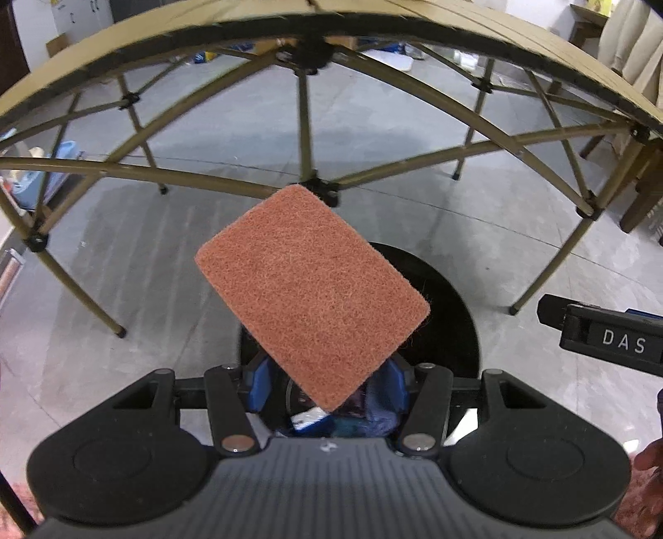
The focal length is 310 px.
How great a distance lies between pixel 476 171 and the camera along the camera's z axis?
83.3cm

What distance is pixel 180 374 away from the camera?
19.63 inches

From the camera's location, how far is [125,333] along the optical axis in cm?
53.2

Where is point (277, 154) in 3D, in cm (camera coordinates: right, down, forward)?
(-15.3, -35.8, 84.2)

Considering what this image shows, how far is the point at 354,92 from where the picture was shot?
1099 millimetres

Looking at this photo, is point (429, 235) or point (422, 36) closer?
point (422, 36)

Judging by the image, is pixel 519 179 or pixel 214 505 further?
pixel 519 179

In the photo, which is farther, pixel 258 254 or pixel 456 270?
pixel 456 270

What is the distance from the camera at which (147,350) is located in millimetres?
519

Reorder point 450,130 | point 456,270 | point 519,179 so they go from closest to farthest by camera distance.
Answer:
1. point 456,270
2. point 519,179
3. point 450,130

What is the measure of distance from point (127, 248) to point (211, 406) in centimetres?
75.2

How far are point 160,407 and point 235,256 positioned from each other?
7.8cm

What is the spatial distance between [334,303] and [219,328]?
1.566 ft

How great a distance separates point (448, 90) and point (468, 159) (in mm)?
627

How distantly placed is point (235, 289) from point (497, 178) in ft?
3.079

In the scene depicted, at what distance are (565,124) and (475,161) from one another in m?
0.990

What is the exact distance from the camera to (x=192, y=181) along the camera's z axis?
0.836ft

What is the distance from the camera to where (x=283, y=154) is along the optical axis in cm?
84.2

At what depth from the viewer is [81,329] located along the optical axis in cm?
53.0

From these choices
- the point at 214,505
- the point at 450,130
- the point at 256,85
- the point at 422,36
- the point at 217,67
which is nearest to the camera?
the point at 214,505

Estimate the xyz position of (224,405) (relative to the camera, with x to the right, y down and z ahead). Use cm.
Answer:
(-2.9, 3.5, 7.6)

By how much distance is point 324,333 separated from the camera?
126 mm

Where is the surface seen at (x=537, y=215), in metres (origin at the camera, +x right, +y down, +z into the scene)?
(0.603, -0.179, 0.745)
